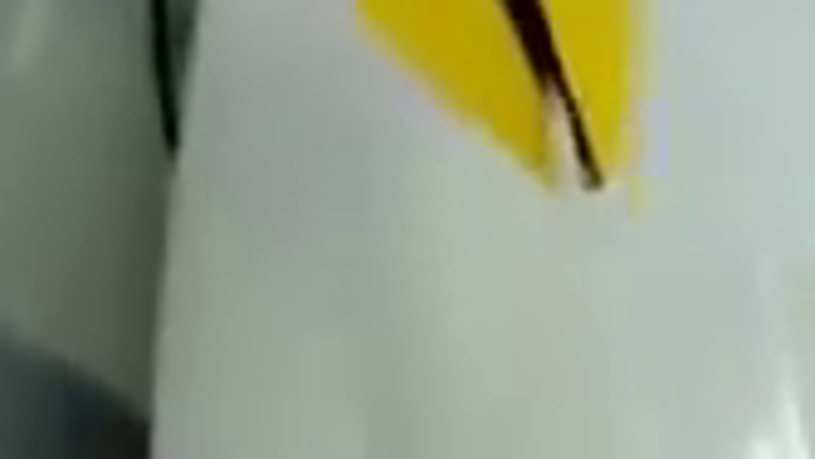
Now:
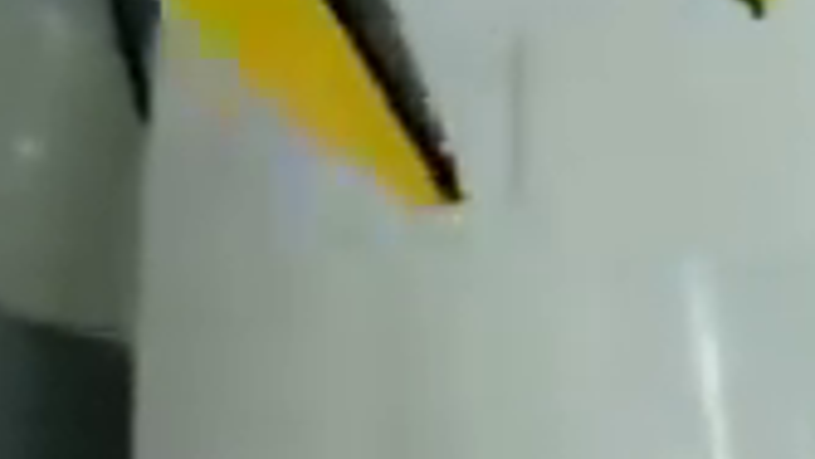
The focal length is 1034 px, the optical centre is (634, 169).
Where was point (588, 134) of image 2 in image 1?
[606, 295]
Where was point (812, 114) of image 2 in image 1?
out of view
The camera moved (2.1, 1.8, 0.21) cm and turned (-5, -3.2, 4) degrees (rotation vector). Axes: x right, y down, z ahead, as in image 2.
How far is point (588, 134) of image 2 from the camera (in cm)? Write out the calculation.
In image 1: (606, 295)
Lens distortion: small
With the camera's turn undone = (606, 295) rotated by (5, 3.2, -4) degrees = (669, 204)
Shift in x = 669 - 588 = 81 px
Pixels from centre = 669 - 634 = 35 px
Depth = (focal length * move right - pixels from centre * move ahead) / shift = (1034 * 2.1 - 35 * 0.21) / 81 = (2171.4 - 7.35) / 81 = 2164.05 / 81 = 26.7 cm
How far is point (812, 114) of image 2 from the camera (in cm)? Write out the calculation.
In image 1: out of view, so can't triangulate
Depth: about 26.1 cm
